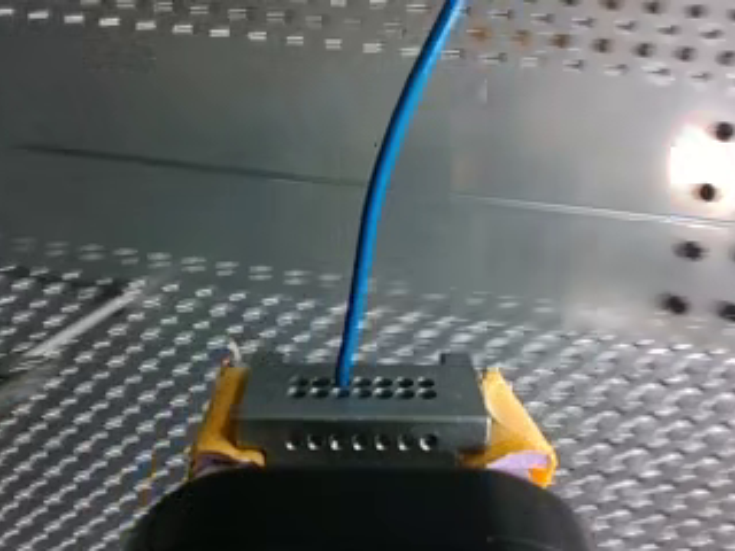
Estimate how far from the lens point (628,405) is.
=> 38.9 centimeters
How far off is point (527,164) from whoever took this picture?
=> 36.2 centimeters
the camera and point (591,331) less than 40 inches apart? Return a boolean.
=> True
